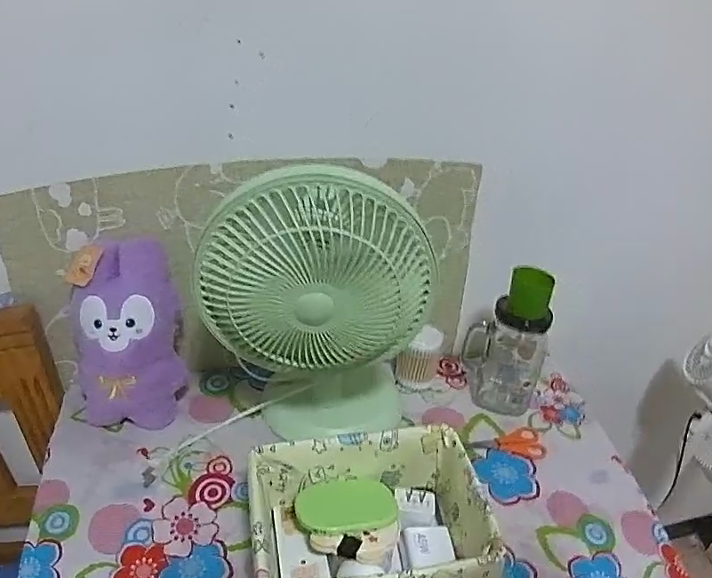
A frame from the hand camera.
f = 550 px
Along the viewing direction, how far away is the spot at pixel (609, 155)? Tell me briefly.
I'd say 70 cm.
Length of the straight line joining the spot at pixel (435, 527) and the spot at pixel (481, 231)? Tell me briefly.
Close to 40 cm.
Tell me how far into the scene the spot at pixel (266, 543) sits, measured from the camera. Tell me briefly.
Its depth is about 38 cm.
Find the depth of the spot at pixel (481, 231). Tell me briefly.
That's 72 cm.
